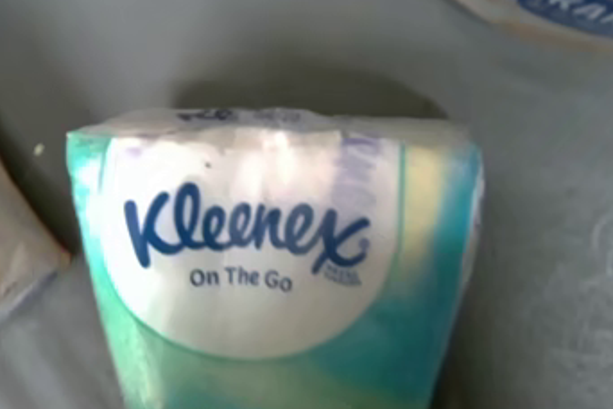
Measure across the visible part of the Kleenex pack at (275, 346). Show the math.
Actual span ≈ 4.0 cm
Endpoints: (110, 346), (445, 346)
Apparent span = 445 - 110 = 335 px
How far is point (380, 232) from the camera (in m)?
0.063
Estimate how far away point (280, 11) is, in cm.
9.0
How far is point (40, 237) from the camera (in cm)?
10.1
